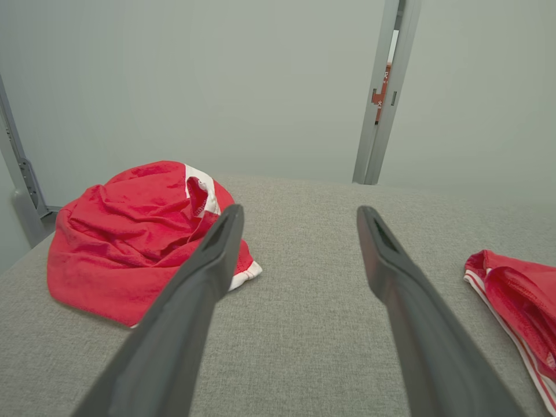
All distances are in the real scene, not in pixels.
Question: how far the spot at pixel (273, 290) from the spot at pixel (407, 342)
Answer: 8.3 inches

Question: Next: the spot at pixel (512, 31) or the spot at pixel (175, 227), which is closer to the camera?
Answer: The spot at pixel (175, 227)

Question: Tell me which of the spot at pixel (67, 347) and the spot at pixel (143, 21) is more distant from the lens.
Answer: The spot at pixel (143, 21)

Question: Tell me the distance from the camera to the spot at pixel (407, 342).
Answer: 2.6 inches

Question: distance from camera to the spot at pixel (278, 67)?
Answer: 26.9 inches

